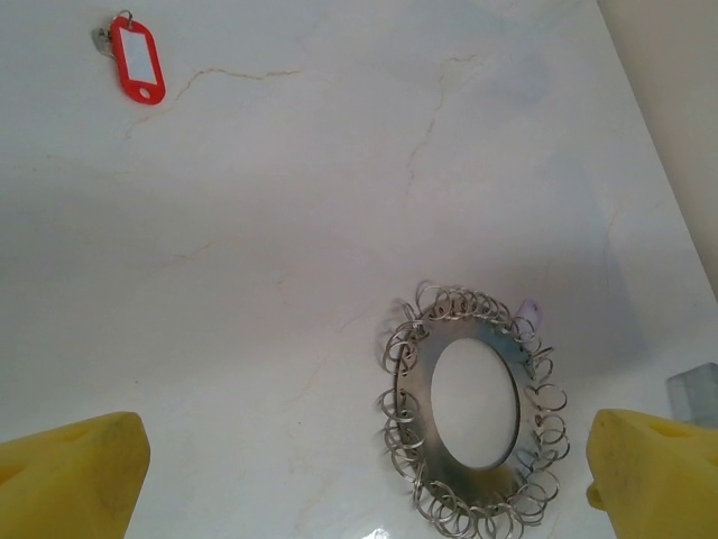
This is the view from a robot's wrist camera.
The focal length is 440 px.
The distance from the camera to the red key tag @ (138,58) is 227mm.
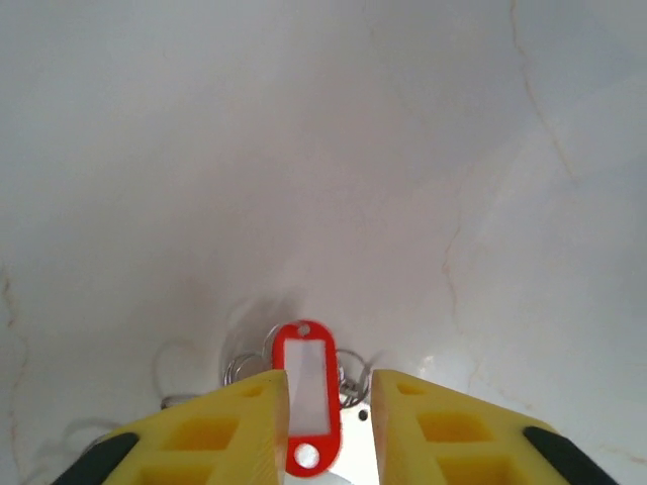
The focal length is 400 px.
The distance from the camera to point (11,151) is 131mm.
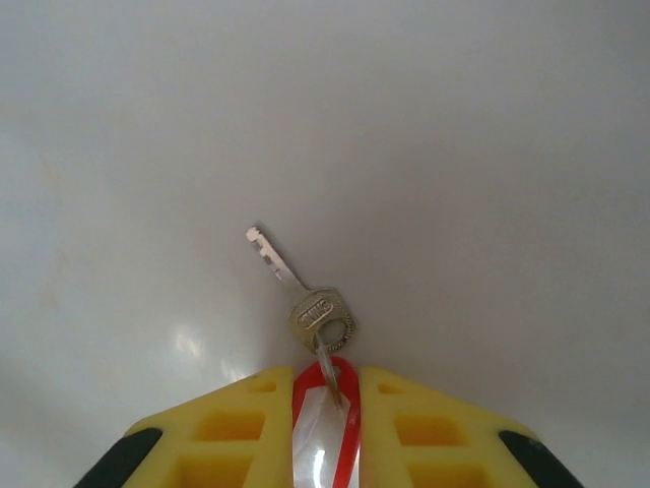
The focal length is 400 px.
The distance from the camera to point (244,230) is 98mm.
